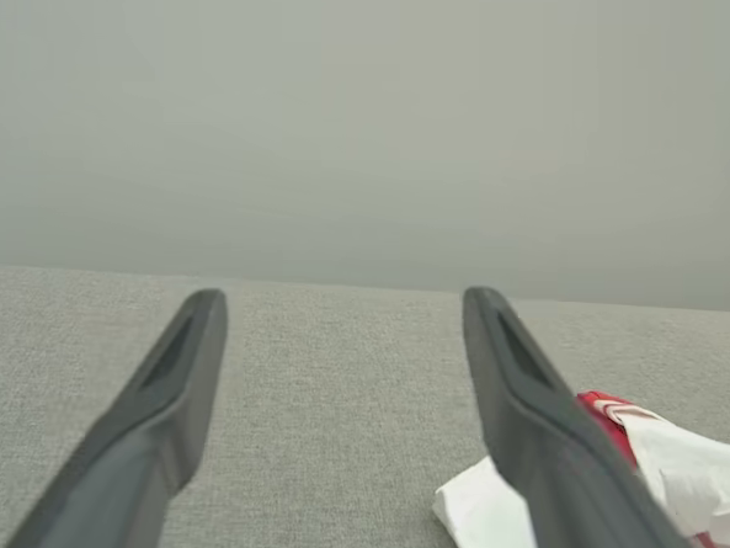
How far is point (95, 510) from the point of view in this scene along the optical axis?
6.4 cm

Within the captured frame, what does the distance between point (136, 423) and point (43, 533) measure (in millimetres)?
17

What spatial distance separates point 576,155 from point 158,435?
0.685m

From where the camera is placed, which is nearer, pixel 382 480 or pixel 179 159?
pixel 382 480

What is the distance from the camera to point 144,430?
73 mm

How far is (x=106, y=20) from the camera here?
1.890 ft

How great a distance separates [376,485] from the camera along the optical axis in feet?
0.958

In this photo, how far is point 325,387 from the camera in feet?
1.157

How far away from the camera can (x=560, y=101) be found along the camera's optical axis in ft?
2.158

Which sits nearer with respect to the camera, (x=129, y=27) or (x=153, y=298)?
(x=153, y=298)

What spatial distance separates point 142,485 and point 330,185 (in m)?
0.625

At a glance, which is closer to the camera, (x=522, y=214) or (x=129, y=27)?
(x=129, y=27)

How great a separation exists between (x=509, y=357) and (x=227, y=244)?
0.646 metres

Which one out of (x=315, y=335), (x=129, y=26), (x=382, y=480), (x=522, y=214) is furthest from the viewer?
(x=522, y=214)

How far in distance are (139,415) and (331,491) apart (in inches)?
8.91

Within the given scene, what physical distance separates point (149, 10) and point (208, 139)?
0.459 feet

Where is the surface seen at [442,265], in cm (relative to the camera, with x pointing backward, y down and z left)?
(-74.3, -1.1, -9.3)

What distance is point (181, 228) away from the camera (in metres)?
0.692

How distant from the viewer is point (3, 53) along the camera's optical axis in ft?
1.909

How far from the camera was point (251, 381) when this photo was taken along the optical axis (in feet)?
1.135

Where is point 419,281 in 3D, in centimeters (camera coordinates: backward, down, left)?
(-75.1, 0.8, -6.5)

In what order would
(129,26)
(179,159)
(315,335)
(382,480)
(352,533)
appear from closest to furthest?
(352,533)
(382,480)
(315,335)
(129,26)
(179,159)

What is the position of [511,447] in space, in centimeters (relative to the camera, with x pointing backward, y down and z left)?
(-8.3, 2.3, -2.0)
